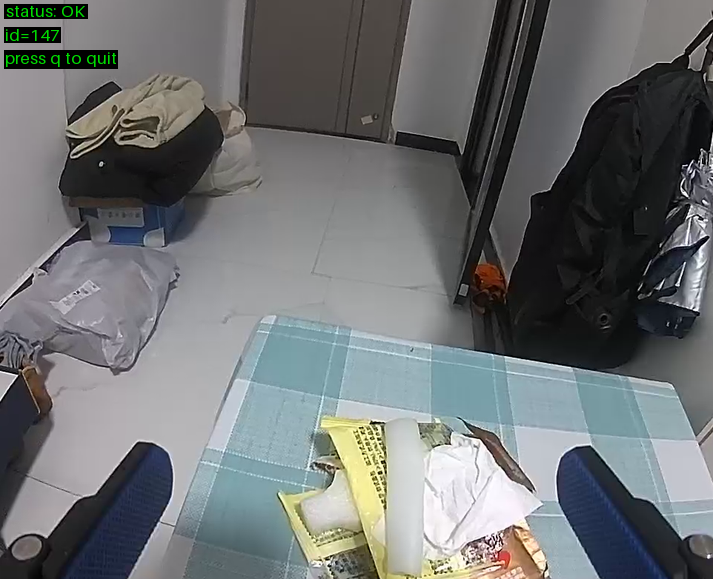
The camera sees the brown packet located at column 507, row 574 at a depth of 20 cm.
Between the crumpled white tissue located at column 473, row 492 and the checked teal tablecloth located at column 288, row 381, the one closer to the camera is the crumpled white tissue.
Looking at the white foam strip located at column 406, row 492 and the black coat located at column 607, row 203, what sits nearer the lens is the white foam strip.
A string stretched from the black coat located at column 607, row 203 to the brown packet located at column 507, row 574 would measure 36 cm.
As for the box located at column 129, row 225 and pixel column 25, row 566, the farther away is the box located at column 129, row 225.
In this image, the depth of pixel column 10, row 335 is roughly 63 cm.
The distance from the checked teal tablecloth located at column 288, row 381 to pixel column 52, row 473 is 54 cm.
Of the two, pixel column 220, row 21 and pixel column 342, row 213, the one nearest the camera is pixel column 342, row 213.
